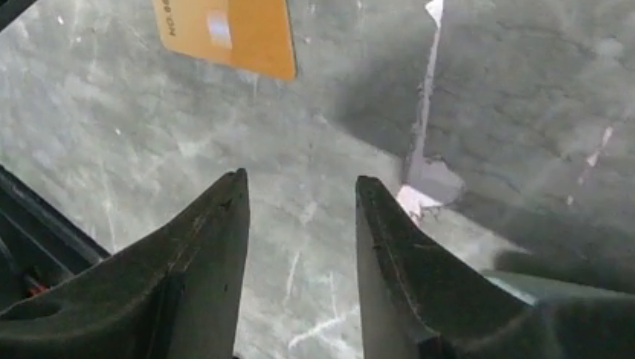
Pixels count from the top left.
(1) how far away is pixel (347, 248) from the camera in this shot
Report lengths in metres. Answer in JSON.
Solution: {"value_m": 0.185}
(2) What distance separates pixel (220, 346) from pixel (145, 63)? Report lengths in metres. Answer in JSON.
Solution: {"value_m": 0.119}
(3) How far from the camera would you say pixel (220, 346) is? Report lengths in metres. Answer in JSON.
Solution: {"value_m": 0.115}
